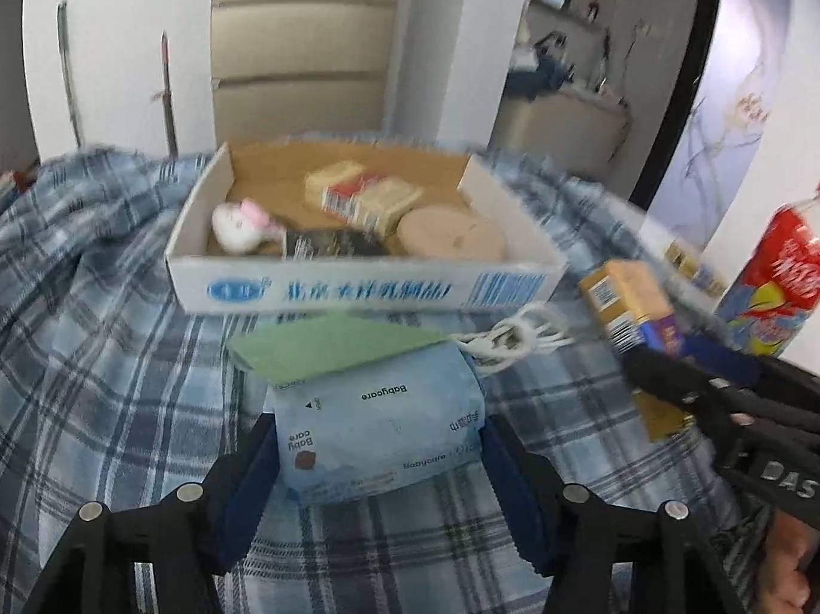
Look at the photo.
A grasp on the pale blue Babycare wipes pack requires a jaw opening of about 4.4 cm.
The Euclidean distance from the cardboard box @ [211, 280] to the plaid cloth @ [118, 412] measures 8.7 cm.
